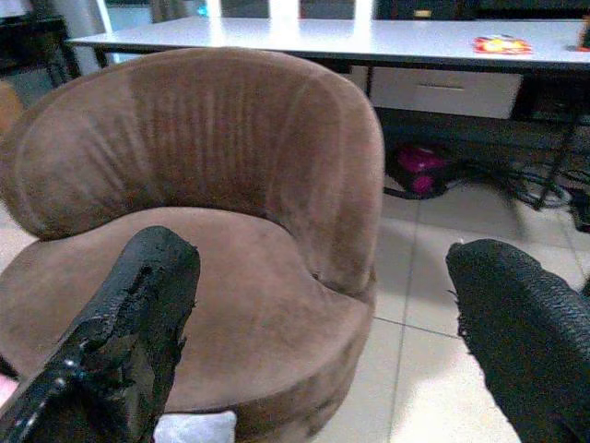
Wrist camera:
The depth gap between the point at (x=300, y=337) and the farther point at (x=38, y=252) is two hundred eight millimetres.
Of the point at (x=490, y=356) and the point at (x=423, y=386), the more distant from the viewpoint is the point at (x=423, y=386).
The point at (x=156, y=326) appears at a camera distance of seventy-two millimetres.
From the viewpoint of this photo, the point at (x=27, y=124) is eight hundred twenty-five millimetres away.
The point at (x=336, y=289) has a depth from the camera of seven hundred eleven millimetres.
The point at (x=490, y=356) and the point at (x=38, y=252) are nine hundred eighty-one millimetres apart.
